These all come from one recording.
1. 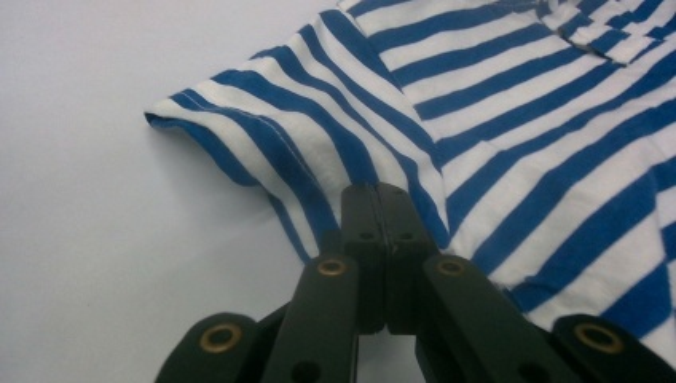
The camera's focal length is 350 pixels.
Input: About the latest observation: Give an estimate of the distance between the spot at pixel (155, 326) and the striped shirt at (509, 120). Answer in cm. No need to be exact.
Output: 15
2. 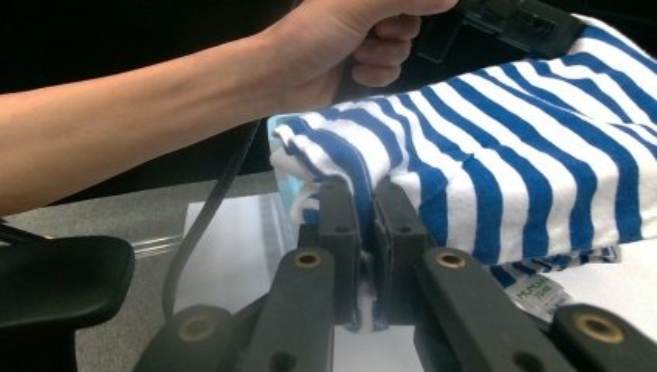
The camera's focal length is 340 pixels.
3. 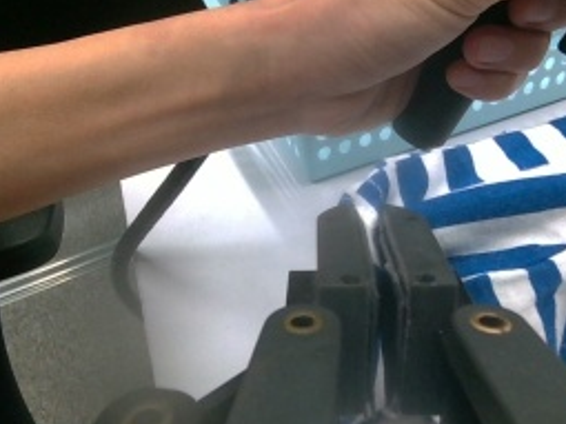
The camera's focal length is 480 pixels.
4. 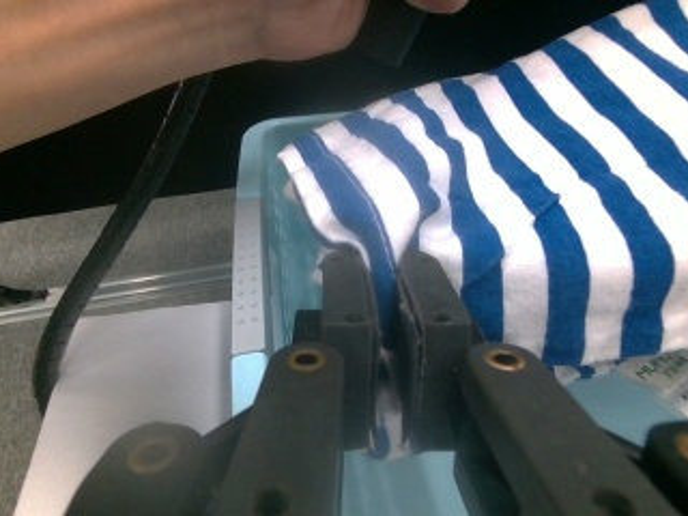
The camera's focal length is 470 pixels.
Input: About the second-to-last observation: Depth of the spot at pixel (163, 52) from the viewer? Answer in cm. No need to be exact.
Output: 16
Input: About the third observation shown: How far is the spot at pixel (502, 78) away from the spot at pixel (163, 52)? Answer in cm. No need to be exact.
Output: 12
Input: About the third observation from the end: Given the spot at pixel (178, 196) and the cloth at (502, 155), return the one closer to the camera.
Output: cloth at (502, 155)
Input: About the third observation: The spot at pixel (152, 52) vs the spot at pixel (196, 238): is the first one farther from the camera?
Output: no
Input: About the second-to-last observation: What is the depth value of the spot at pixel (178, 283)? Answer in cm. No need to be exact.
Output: 28
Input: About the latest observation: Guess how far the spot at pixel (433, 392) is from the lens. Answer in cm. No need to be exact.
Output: 8
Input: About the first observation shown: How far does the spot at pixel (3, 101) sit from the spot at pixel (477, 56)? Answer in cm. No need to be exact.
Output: 20
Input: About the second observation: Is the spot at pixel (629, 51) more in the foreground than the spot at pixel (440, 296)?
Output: no
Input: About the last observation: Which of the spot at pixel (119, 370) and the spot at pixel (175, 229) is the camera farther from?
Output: spot at pixel (175, 229)
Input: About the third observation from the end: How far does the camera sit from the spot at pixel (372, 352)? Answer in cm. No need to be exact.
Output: 26
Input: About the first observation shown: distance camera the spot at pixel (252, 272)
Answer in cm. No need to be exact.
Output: 11
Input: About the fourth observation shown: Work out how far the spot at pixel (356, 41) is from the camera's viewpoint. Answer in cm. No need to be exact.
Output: 18
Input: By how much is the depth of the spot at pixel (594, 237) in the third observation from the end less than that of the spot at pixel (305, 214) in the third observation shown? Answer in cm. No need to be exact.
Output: 19
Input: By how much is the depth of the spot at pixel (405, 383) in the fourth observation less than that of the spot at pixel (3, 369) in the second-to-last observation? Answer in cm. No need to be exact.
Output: 27
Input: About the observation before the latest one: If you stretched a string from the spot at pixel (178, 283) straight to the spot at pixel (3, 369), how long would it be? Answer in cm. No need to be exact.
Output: 17
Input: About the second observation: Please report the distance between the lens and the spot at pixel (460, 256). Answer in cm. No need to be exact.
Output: 7
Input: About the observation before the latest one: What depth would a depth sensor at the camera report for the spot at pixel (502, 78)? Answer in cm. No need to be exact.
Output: 17
